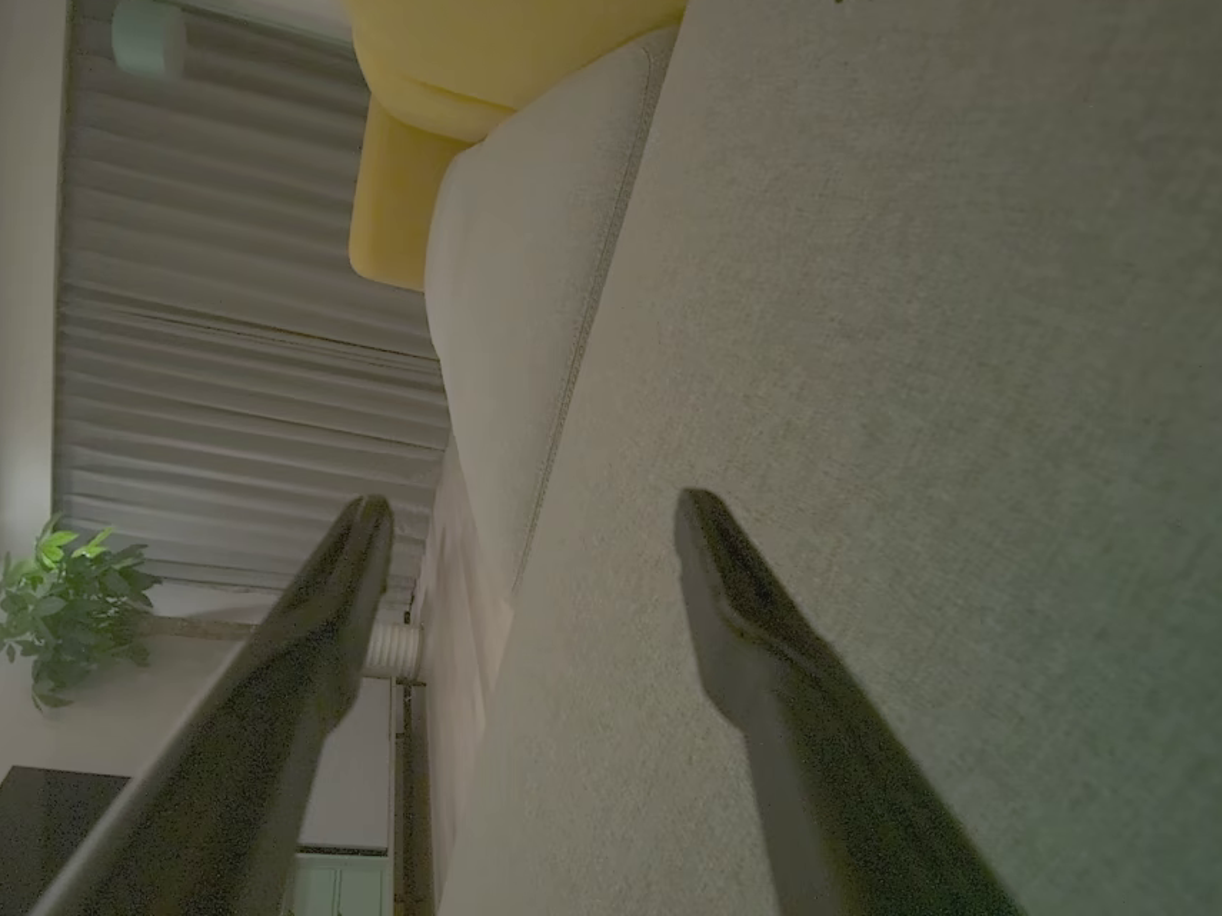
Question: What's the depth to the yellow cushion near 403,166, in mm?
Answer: 2692 millimetres.

